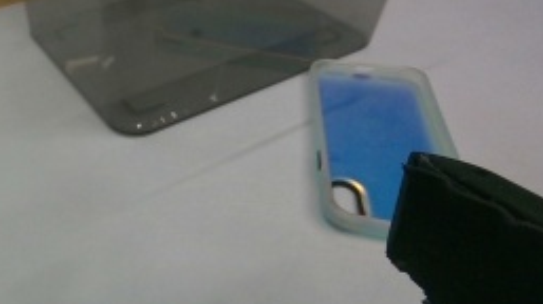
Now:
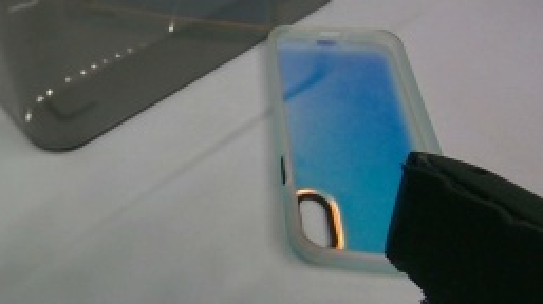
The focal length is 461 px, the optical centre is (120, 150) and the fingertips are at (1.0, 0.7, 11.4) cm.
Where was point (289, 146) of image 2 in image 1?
[325, 146]
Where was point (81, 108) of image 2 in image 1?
[151, 106]
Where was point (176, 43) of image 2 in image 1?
[233, 67]
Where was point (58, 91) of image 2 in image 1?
[134, 93]
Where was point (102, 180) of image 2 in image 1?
[165, 160]
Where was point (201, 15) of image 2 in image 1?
[256, 47]
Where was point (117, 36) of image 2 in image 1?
[184, 59]
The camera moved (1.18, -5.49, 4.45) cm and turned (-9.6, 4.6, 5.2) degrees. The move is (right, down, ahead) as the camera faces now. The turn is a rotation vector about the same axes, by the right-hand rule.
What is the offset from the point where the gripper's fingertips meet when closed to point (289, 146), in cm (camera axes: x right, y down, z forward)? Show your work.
In image 1: (325, 146)
Lens distortion: small
With the camera's turn undone = (325, 146) rotated by (9.6, -4.6, -5.2) degrees = (281, 53)
Parallax in y = 53 - 146 = -93 px
Pixels from centre = 53 - 150 = -97 px
Depth = (focal length · move down - pixels from centre · move ahead) / parallax = (461 · (-5.49) - (-97) · 4.45) / (-93) = (-2530.89 - (-431.65)) / (-93) = -2099.24 / (-93) = 22.6 cm
Right of the camera = (x - centre x) · depth / focal length = (289 - 120) · 22.6 / 461 = 8.3 cm
Down from the camera = (y - centre y) · depth / focal length = (146 - 150) · 22.6 / 461 = -0.2 cm
From the fingertips = (right, down, depth) - fingertips = (8.3, -0.2, 22.6) - (1.0, 0.7, 11.4) = (7.3, -0.9, 11.2) cm
Between the fingers? no
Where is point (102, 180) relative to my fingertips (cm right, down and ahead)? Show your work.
In image 1: (165, 160)
Lens distortion: small
With the camera's turn undone = (165, 160) rotated by (9.6, -4.6, -5.2) degrees = (125, 80)
Parallax in y = 80 - 180 = -100 px
Pixels from centre = 80 - 150 = -70 px
Depth = (focal length · move down - pixels from centre · move ahead) / parallax = (461 · (-5.49) - (-70) · 4.45) / (-100) = (-2530.89 - (-311.5)) / (-100) = -2219.39 / (-100) = 22.2 cm
Right of the camera = (x - centre x) · depth / focal length = (102 - 120) · 22.2 / 461 = -0.9 cm
Down from the camera = (y - centre y) · depth / focal length = (180 - 150) · 22.2 / 461 = 1.4 cm
From the fingertips = (right, down, depth) - fingertips = (-0.9, 1.4, 22.2) - (1.0, 0.7, 11.4) = (-1.9, 0.7, 10.8) cm
Between the fingers? no
